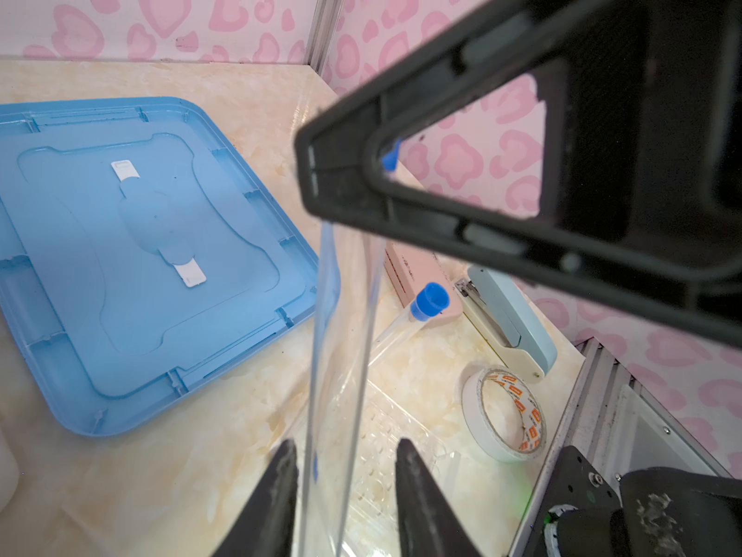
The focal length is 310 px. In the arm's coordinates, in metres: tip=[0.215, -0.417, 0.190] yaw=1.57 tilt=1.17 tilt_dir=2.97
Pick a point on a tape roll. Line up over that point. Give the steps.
Tape roll: at (490, 442)
Where the gripper would land: (248, 507)
Gap right in the image ≈ 0.224 m
Gap up in the image ≈ 0.053 m
Image right, in the arm's axes = (cos(yaw), sin(yaw)) = (cos(1.57), sin(1.57)) = (0.001, 1.000)
Image up, in the arm's axes = (-sin(yaw), cos(yaw)) = (-1.000, 0.001)
Move = gap right × image right + gap up × image up = 0.224 × (0.001, 1.000) + 0.053 × (-1.000, 0.001) = (-0.053, 0.224) m
Goal = tip + move = (0.215, -0.417) + (-0.053, 0.224) = (0.162, -0.193) m
Length of the move = √((-0.053)² + 0.224²) = 0.230 m
Lined up before the move (within 0.02 m)? 0.230 ≥ 0.02, so no
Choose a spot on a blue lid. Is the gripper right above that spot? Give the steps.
Blue lid: at (150, 263)
Where the gripper would land: (248, 507)
Gap right in the image ≈ -0.122 m
Gap up in the image ≈ 0.171 m
Image right, in the arm's axes = (cos(yaw), sin(yaw)) = (cos(1.57), sin(1.57)) = (0.001, 1.000)
Image up, in the arm's axes = (-sin(yaw), cos(yaw)) = (-1.000, 0.001)
Move = gap right × image right + gap up × image up = -0.122 × (0.001, 1.000) + 0.171 × (-1.000, 0.001) = (-0.171, -0.122) m
Goal = tip + move = (0.215, -0.417) + (-0.171, -0.122) = (0.044, -0.539) m
Length of the move = √((-0.171)² + (-0.122)²) = 0.210 m
Lined up (within 0.02 m)? 0.210 ≥ 0.02, so no
